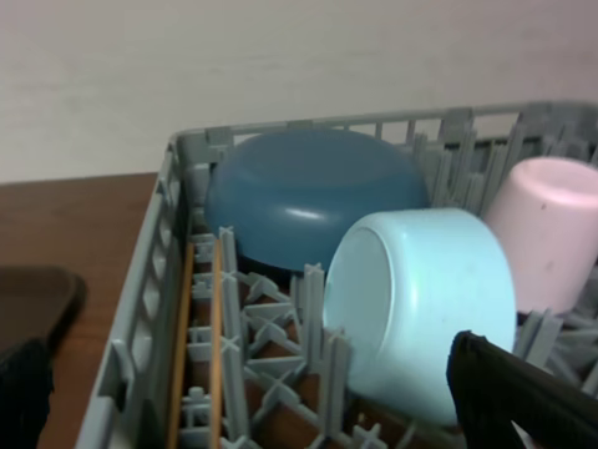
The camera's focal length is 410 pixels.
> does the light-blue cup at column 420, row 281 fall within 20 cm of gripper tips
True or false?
true
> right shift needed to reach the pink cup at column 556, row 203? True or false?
true
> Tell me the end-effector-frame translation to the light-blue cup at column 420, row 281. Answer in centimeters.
The gripper should go 8.0 cm to the right, 2.8 cm down and 8.3 cm forward.
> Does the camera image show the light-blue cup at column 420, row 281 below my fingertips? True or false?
False.
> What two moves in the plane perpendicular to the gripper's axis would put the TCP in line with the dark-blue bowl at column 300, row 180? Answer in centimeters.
In the end effector's frame, pointing the fingers straight at the dark-blue bowl at column 300, row 180 calls for a shift of 4.5 cm to the right and 2.9 cm down.
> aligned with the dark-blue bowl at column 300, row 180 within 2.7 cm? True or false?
false
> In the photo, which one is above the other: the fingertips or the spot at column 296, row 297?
The spot at column 296, row 297 appears above the fingertips in the photo.
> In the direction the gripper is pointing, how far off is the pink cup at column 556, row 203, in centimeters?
I'd say 14.5 cm.
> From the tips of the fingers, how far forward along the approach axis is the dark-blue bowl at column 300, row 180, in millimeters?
Approx. 227 mm.
